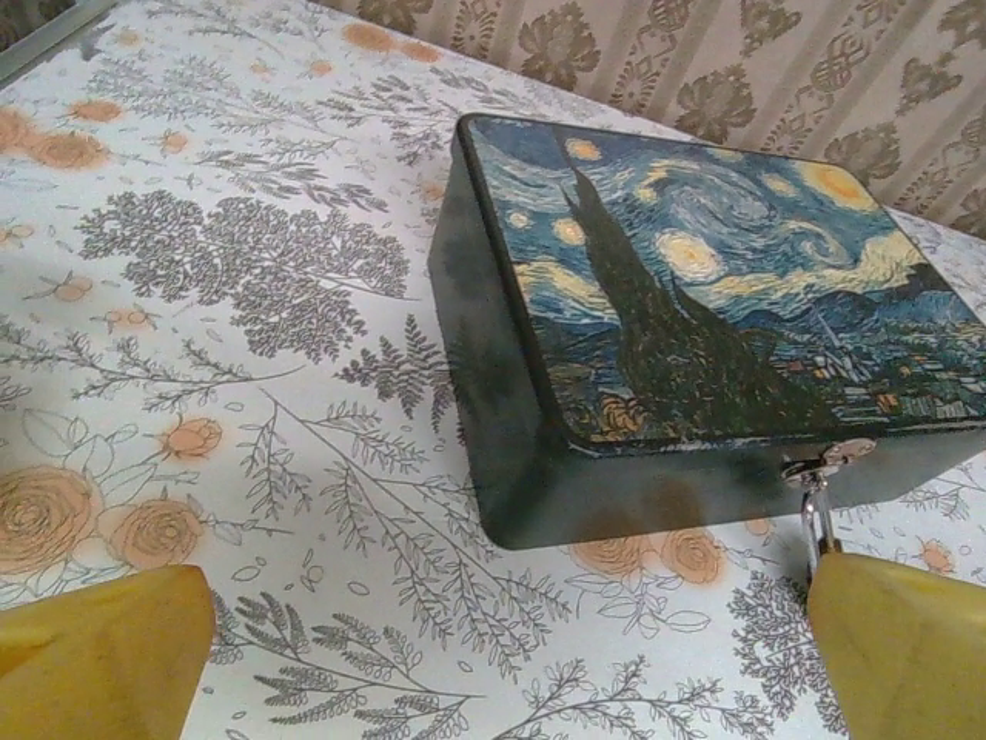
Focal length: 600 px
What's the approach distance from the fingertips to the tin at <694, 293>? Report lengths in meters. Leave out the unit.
0.159
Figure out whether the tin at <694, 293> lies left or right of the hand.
right
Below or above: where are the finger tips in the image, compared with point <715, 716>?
above
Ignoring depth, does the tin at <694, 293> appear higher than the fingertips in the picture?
yes
